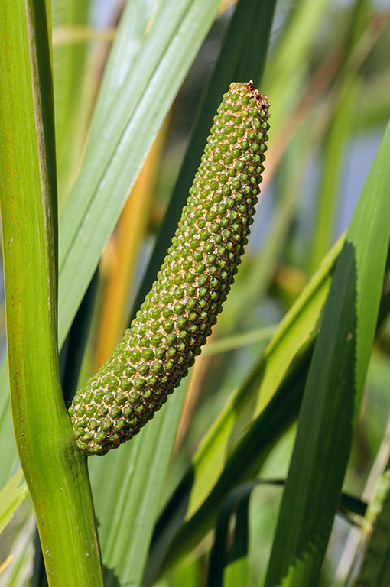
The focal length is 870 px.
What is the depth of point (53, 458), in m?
0.140
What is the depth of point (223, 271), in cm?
14.5
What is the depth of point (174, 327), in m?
0.144
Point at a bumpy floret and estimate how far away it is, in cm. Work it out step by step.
Pixel: (182, 280)
Edge pixels: (102, 452), (264, 100)
Size in the image = sqrt((264 - 102)^2 + (452 - 100)^2) = 387 px
Actual size: about 6.4 cm
Depth = focal length * actual size / size in the image = 870 * 6.4 / 387 = 14.4 cm
